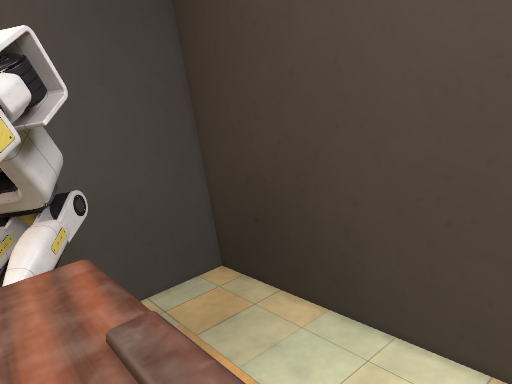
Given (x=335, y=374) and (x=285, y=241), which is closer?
(x=335, y=374)

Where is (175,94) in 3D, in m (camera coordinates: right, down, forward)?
(-0.441, -0.534, 2.064)

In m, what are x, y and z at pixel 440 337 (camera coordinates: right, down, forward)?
(0.605, 0.477, 1.236)

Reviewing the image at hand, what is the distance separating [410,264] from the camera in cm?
125.6

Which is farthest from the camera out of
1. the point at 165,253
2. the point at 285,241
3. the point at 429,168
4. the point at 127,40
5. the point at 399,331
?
the point at 165,253

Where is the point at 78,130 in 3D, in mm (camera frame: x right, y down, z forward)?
(-838, -290, 1780)

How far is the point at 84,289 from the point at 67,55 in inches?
63.20

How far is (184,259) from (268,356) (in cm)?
92.3

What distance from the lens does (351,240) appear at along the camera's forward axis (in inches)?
56.54

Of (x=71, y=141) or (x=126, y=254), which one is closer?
(x=71, y=141)

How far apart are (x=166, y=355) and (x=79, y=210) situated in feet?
3.780

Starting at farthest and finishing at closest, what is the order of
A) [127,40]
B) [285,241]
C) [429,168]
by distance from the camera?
[127,40], [285,241], [429,168]

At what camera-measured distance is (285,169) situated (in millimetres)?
1634

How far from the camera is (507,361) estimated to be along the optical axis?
108.2 cm

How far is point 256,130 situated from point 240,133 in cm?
12.9

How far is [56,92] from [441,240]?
3.826 ft

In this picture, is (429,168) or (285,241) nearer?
(429,168)

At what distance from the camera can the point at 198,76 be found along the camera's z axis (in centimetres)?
199.6

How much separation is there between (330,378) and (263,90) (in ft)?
3.720

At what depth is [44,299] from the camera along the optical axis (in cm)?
45.8

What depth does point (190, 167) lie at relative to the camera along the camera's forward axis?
214.9cm

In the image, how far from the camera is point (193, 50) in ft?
6.467

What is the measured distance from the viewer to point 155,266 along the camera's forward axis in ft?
6.759
